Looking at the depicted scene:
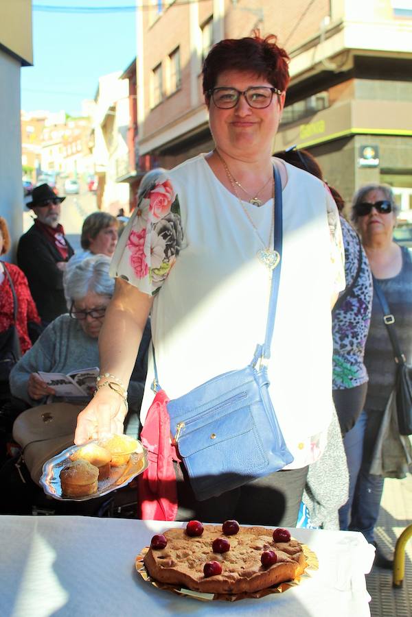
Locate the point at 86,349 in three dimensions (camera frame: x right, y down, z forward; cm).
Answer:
(-54, 18, 313)

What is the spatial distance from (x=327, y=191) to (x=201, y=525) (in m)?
1.03

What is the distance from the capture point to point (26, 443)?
2.61m

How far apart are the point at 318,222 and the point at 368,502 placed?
200cm

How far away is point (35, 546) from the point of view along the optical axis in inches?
59.9

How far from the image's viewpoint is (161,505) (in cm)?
182

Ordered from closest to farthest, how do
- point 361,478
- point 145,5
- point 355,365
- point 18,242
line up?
point 355,365 → point 361,478 → point 18,242 → point 145,5

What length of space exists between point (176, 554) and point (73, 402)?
1638mm

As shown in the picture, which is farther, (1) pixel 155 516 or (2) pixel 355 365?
(2) pixel 355 365

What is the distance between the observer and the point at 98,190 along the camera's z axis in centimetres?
4738

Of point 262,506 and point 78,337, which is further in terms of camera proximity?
point 78,337

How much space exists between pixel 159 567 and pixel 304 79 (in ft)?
40.3

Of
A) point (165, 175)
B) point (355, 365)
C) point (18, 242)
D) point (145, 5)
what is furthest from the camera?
point (145, 5)

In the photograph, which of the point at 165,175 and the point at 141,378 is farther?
the point at 141,378

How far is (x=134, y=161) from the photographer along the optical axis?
2892cm

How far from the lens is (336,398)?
2932 mm

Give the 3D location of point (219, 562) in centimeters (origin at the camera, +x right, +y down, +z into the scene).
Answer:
(3, 52, 141)

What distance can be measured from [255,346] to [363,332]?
4.37 ft

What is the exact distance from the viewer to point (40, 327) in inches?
177

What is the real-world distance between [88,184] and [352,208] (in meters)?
54.7

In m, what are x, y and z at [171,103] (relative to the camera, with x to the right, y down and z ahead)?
(-1.03, -6.13, 20.61)

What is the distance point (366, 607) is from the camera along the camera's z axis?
1.31m

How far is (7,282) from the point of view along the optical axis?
4234mm
